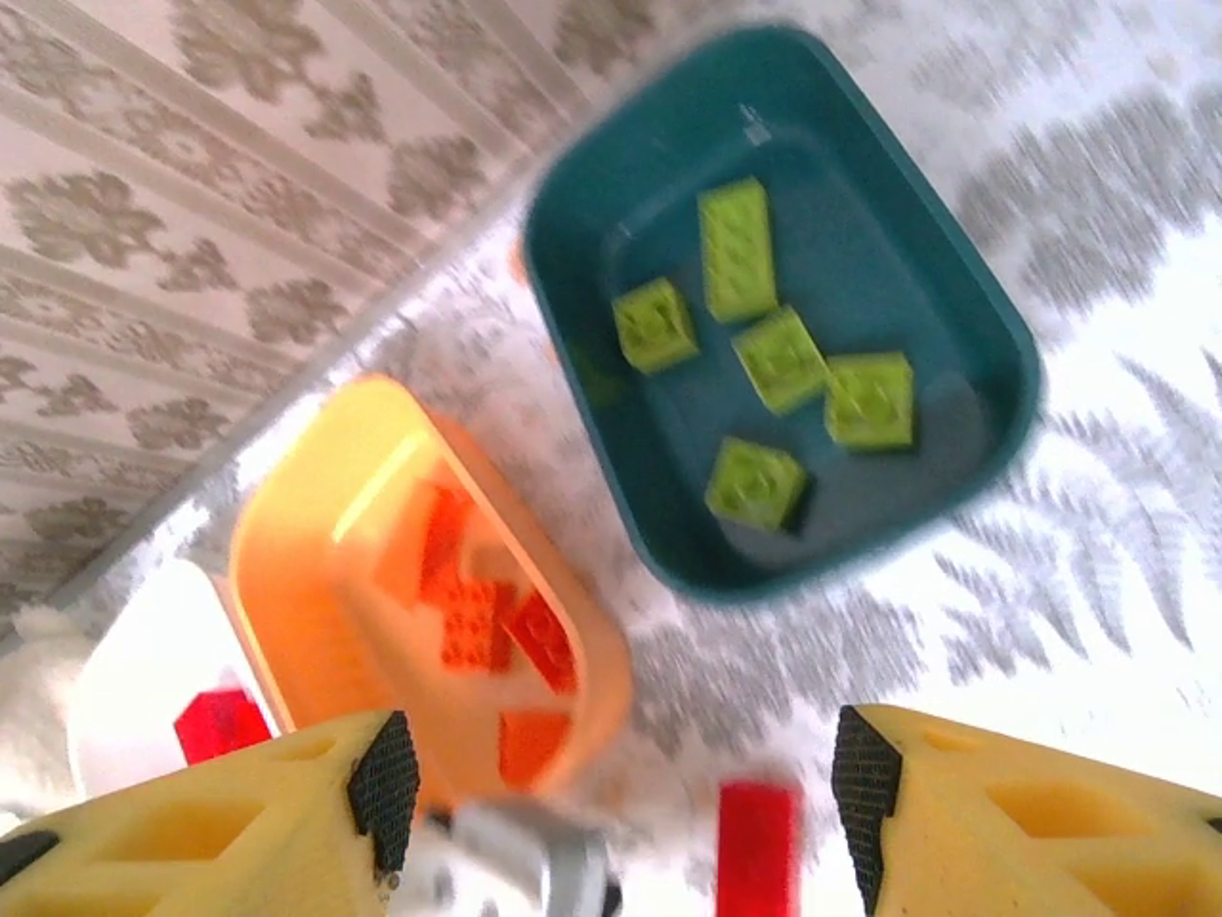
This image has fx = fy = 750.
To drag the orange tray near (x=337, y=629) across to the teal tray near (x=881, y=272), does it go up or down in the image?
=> up
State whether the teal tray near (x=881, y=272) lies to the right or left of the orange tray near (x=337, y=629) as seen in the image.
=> right
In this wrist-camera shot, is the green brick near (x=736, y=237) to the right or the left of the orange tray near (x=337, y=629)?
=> right
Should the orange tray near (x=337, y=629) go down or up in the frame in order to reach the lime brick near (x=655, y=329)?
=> up
